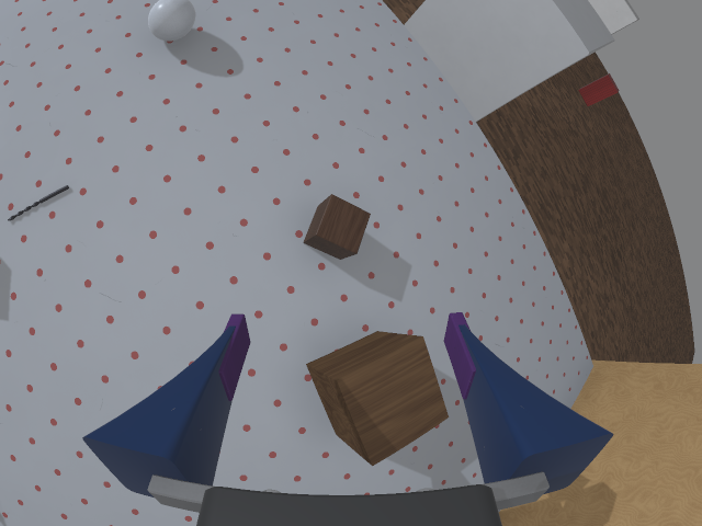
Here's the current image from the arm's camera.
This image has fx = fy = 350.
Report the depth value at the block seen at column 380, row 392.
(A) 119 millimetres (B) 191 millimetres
(B)
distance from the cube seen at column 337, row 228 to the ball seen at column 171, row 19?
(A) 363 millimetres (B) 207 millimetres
(B)
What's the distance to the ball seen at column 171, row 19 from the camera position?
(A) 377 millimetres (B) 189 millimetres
(B)
